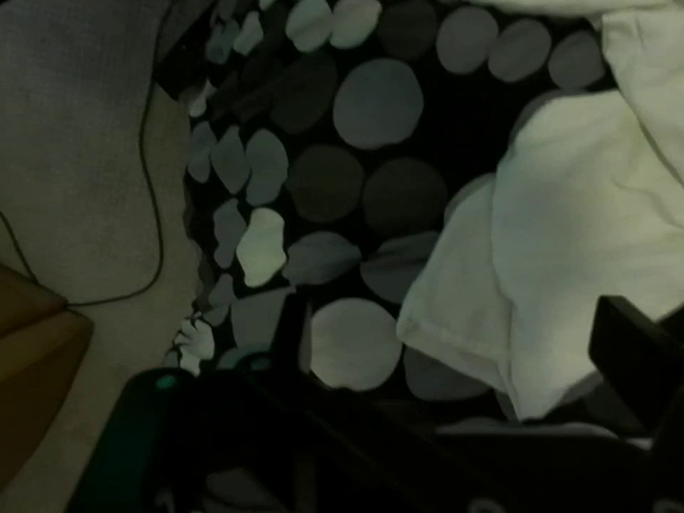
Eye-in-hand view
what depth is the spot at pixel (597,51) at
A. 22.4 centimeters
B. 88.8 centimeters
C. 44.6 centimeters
C. 44.6 centimeters
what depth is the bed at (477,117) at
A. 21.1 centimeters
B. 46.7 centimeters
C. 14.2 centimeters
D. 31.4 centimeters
B. 46.7 centimeters
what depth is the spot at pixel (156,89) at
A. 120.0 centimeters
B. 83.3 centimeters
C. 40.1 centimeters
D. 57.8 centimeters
A. 120.0 centimeters
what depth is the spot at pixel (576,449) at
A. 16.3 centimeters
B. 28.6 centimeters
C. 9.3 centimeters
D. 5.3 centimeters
C. 9.3 centimeters
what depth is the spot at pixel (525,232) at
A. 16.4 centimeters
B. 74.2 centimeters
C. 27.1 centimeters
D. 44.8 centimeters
D. 44.8 centimeters
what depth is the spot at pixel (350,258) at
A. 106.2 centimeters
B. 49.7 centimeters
B. 49.7 centimeters
